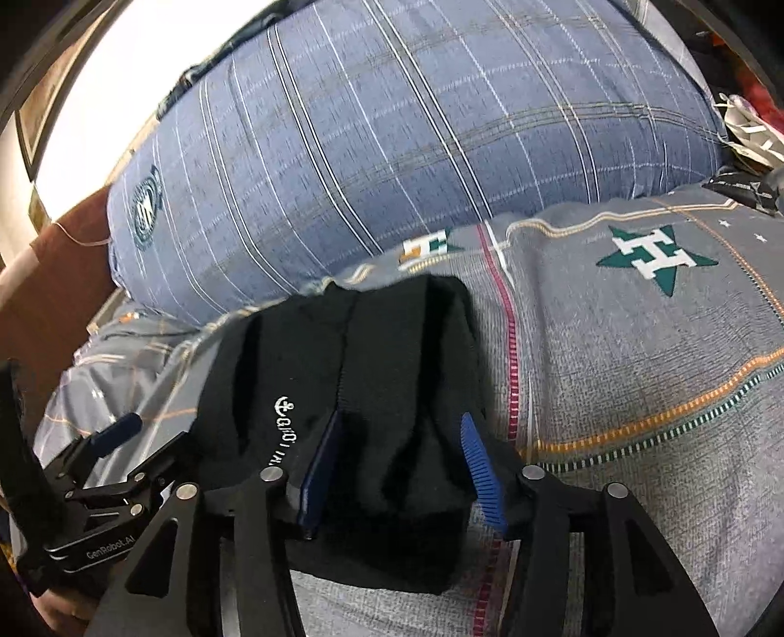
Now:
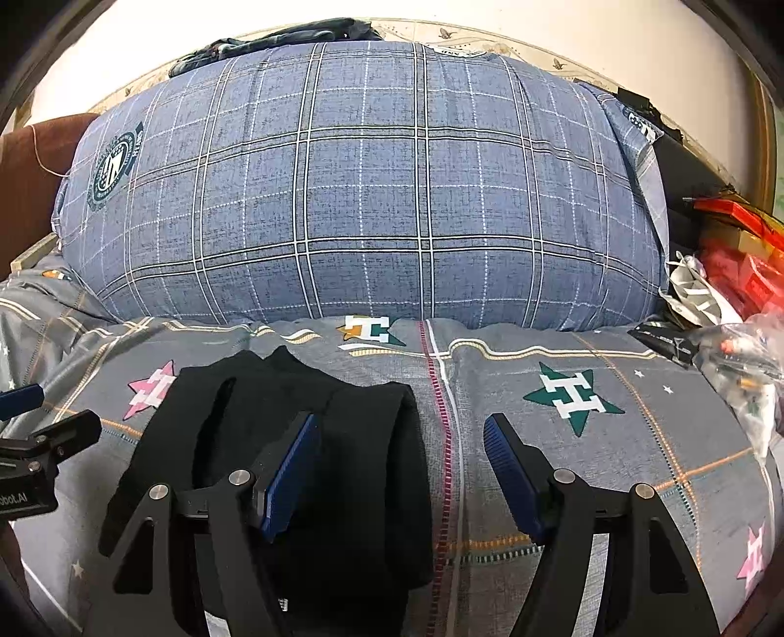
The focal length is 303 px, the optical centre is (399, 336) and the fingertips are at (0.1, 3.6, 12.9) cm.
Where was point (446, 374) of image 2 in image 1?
[505, 261]
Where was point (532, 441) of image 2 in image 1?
[612, 308]
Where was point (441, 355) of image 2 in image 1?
[500, 246]
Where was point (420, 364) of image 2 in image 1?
[479, 260]
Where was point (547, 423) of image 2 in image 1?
[628, 286]
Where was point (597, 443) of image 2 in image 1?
[692, 302]
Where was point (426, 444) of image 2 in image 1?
[483, 332]
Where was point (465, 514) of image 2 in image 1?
[535, 410]
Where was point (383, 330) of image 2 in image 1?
[441, 242]
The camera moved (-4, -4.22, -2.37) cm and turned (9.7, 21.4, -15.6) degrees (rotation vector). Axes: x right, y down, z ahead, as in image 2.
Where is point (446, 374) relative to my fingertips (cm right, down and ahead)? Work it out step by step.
Same point in image 1: (505, 261)
Lens distortion: too large to triangulate
Depth by eye ≈ 27.7 cm
Right of the camera = (x - centre x) * depth / focal length = (446 - 399) * 27.7 / 303 = 4.3 cm
Down from the camera = (y - centre y) * depth / focal length = (374 - 336) * 27.7 / 303 = 3.5 cm
Offset = (right, down, depth) - fingertips = (4.3, 3.5, 27.7) - (0.1, 3.6, 12.9) = (4.2, -0.1, 14.8) cm
Between the fingers? no
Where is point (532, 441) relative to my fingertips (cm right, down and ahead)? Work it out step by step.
Same point in image 1: (612, 308)
Lens distortion: too large to triangulate
Depth by eye ≈ 21.1 cm
Right of the camera ≈ 10.5 cm
Down from the camera ≈ 8.2 cm
Offset = (right, down, depth) - fingertips = (10.5, 8.2, 21.1) - (0.1, 3.6, 12.9) = (10.4, 4.6, 8.2) cm
Between the fingers? no
